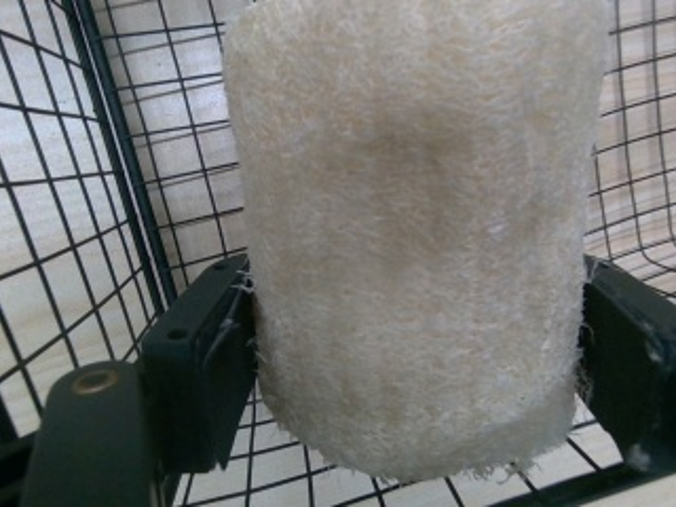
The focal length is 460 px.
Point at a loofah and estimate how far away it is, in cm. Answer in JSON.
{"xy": [412, 231], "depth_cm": 6.2}
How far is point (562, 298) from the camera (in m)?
0.072
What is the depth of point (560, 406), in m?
0.079
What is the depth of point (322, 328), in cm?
7.0
